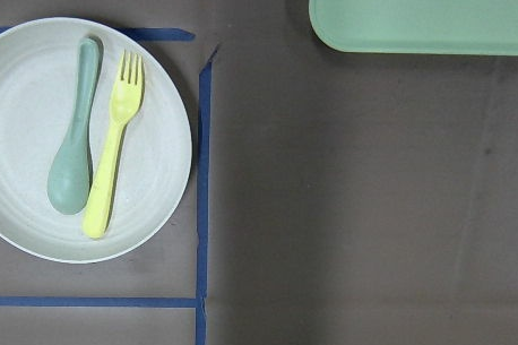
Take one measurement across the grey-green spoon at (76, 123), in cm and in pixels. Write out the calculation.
Physical size ≈ 15.4 cm
Edges: (64, 214), (89, 37)
Size in pixels = √((89 − 64)² + (214 − 37)²) = 179 px
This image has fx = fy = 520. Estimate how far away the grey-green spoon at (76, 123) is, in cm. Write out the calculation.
Distance = focal length × physical size / size in pixels = 520 × 15.4 / 179 = 44.7 cm
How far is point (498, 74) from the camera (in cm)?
43.7
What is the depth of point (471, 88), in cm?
44.1
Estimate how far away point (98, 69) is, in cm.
43.8
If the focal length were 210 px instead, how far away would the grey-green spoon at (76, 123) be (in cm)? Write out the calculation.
Distance = focal length × physical size / size in pixels = 210 × 15.4 / 179 = 18.1 cm
